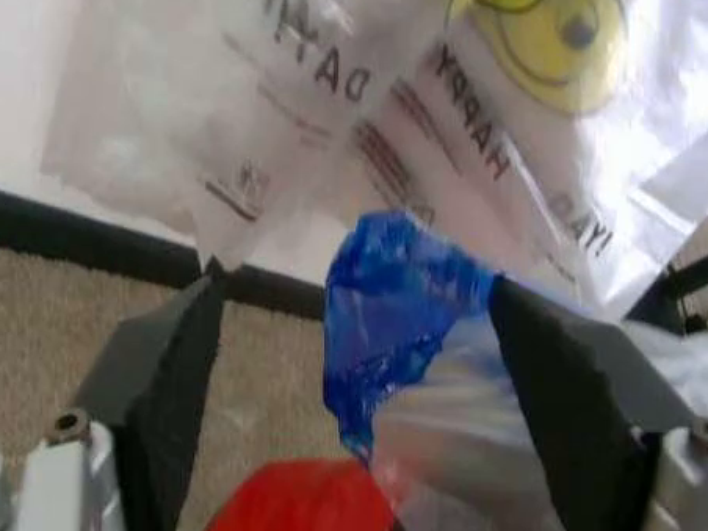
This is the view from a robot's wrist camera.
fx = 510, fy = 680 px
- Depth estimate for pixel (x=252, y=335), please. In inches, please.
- 21.5 in
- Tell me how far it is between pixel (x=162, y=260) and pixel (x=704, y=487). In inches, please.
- 17.6 in
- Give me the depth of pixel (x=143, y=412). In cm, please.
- 8.8 cm
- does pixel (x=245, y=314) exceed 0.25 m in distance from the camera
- yes
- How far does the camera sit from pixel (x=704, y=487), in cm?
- 8.1 cm
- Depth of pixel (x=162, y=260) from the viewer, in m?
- 0.462 m
